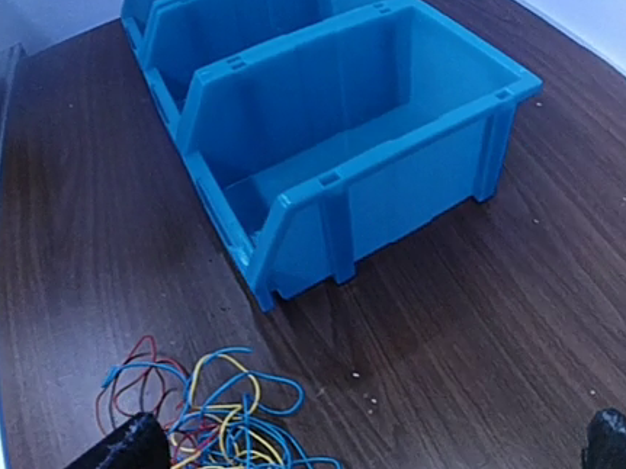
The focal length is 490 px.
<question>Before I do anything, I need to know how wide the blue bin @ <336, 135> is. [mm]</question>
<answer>251 millimeters.</answer>
